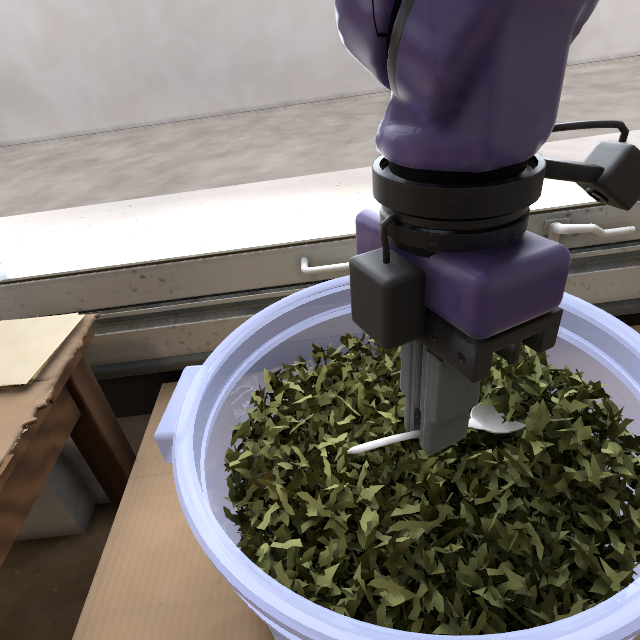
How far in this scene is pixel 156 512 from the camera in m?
0.482

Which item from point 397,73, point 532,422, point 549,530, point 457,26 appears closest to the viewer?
point 457,26

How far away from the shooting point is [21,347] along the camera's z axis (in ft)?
1.574

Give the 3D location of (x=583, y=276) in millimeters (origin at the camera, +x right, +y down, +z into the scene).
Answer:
(332, -55, 596)

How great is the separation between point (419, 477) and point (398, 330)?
152 mm

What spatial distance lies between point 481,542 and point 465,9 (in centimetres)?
27.5

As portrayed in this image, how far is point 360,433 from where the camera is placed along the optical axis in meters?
0.353

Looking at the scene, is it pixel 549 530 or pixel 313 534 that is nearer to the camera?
pixel 549 530

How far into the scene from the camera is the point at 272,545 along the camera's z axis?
0.905ft

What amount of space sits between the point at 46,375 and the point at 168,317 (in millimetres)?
195

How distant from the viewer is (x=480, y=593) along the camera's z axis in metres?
0.240

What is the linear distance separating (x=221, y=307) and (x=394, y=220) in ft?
1.484

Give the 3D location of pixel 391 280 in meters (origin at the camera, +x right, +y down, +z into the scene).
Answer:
(0.029, -0.016, 0.193)

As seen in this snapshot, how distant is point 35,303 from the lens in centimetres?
59.5

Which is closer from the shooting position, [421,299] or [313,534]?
[421,299]

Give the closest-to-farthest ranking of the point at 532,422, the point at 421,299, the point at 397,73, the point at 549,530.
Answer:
the point at 397,73, the point at 421,299, the point at 549,530, the point at 532,422

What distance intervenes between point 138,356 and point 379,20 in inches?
22.45

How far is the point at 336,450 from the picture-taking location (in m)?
0.342

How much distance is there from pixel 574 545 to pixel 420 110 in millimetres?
232

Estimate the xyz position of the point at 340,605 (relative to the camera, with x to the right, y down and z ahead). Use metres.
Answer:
(0.011, 0.147, 0.244)

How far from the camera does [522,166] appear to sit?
0.596 feet

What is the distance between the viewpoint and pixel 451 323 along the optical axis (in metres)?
0.197

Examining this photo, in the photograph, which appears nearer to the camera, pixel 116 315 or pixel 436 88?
pixel 436 88
